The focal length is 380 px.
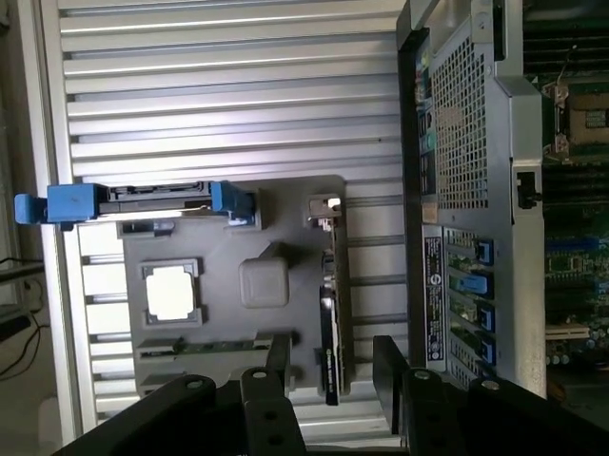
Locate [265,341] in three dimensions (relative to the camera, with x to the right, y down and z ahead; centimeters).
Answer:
(-3.6, 10.1, 34.5)

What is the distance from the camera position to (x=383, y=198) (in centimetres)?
36.9

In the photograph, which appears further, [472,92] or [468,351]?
[468,351]

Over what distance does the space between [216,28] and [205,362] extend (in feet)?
1.049

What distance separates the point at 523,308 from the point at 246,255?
240 millimetres

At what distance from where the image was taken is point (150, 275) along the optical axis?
352mm

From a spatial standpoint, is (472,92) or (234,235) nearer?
(472,92)

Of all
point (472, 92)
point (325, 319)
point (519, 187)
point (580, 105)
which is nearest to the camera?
point (519, 187)

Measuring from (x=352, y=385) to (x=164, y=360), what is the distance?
18.4 centimetres

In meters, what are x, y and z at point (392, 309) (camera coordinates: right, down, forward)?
(0.088, 0.077, 0.373)

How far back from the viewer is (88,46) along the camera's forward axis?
1.189 feet

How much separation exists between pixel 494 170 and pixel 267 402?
0.188 m

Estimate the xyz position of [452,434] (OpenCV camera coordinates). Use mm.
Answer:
(31, 42, 76)

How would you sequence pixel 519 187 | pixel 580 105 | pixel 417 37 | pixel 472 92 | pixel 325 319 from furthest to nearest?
pixel 580 105, pixel 417 37, pixel 325 319, pixel 472 92, pixel 519 187

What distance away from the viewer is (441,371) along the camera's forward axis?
0.358 m

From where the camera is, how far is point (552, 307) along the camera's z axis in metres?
0.351

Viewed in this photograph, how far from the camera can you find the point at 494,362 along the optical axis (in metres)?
0.222

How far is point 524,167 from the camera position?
196 mm

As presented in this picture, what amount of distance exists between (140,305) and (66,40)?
270 mm

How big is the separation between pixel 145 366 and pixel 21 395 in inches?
52.45

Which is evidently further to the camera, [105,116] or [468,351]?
[105,116]

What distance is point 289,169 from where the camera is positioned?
0.368 meters

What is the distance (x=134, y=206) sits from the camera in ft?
0.696
